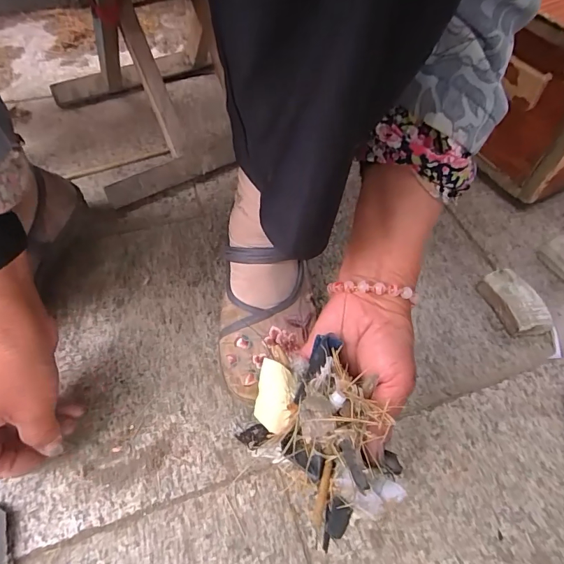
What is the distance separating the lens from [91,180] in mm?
527

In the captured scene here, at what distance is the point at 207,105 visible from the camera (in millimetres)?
626

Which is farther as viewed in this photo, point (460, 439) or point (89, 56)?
point (89, 56)

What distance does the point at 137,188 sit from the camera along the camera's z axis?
49.8cm

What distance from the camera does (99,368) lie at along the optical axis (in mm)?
383

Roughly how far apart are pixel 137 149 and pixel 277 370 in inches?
17.19

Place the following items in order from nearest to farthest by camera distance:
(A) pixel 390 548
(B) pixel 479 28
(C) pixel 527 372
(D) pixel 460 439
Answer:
(B) pixel 479 28
(A) pixel 390 548
(D) pixel 460 439
(C) pixel 527 372

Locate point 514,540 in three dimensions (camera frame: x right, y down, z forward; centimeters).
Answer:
(18.3, 20.3, 30.2)

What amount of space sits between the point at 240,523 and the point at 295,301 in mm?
190

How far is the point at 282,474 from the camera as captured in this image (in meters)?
0.332

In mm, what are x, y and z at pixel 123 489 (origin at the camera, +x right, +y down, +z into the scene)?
(-128, 169, 324)

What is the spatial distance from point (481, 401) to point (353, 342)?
184mm

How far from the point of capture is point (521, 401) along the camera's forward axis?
0.373 meters

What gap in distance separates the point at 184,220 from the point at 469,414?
37.9cm

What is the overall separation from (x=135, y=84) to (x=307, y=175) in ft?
1.764

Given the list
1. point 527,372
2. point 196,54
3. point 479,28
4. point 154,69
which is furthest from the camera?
point 196,54

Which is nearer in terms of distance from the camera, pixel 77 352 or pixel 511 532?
pixel 511 532

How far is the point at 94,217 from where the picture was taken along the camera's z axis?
0.492 metres

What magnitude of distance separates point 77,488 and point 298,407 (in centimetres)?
21.2

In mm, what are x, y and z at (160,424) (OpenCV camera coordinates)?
(-107, 127, 354)

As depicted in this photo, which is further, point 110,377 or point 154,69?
point 154,69

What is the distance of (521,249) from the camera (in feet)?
1.601

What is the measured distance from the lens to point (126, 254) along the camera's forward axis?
18.10 inches
